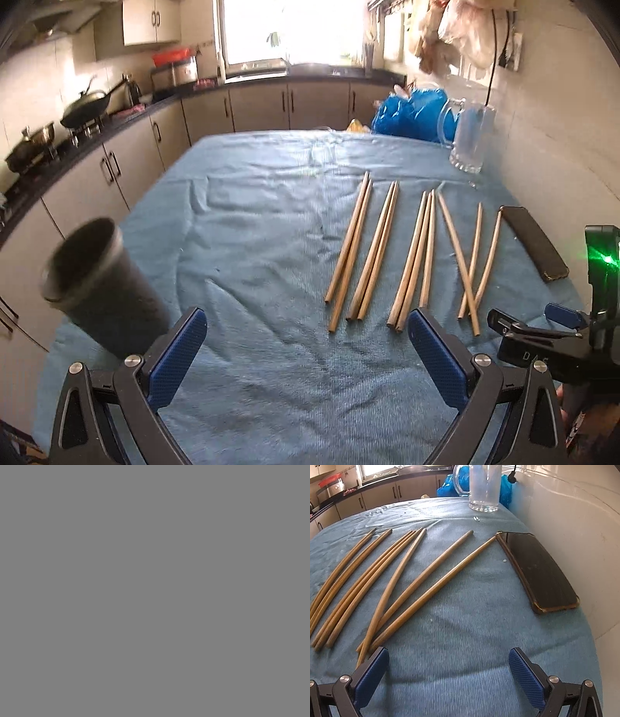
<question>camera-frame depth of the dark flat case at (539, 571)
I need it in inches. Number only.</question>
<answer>7.0</answer>
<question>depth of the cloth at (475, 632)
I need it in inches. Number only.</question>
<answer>5.0</answer>
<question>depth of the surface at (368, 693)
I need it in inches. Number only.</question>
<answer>2.2</answer>
